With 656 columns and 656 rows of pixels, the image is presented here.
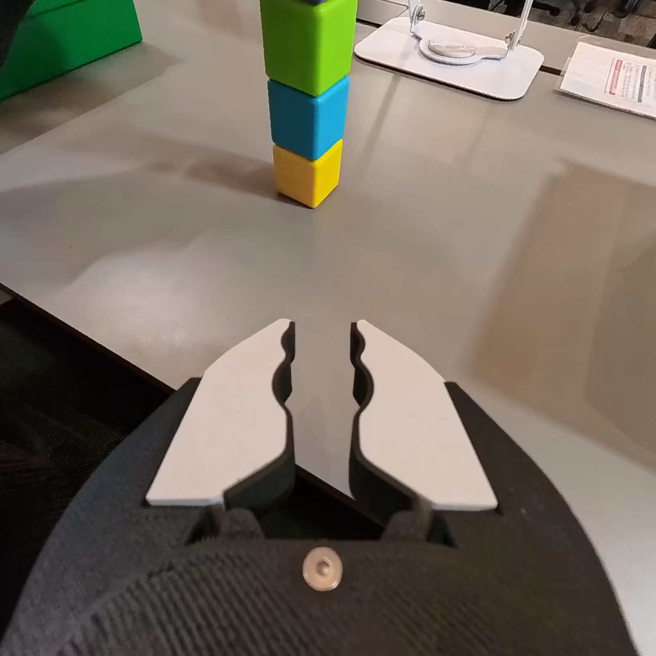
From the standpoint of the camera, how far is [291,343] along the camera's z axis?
12.2 centimetres

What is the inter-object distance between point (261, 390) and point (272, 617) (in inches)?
2.09

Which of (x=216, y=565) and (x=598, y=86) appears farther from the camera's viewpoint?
(x=598, y=86)

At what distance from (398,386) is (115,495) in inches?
2.80

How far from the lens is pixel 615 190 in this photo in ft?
1.045

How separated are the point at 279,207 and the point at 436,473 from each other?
0.860ft

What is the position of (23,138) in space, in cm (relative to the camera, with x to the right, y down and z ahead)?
(-29.1, -17.9, 31.9)

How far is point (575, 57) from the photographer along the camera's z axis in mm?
477

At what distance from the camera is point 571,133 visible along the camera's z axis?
0.371 meters

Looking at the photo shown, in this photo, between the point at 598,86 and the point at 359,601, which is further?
the point at 598,86

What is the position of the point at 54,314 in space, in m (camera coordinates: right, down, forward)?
(-0.182, -0.008, 0.216)

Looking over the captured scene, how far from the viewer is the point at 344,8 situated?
0.193 meters

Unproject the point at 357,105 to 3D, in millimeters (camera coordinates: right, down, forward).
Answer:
(34, -250, 384)

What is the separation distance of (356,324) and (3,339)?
306 mm

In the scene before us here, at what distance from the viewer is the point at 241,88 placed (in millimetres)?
392

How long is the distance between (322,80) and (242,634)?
252mm

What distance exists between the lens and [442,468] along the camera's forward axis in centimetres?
7.0

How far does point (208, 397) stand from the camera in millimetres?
87

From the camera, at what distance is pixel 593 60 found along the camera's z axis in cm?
47.6

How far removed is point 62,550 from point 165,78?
0.495m
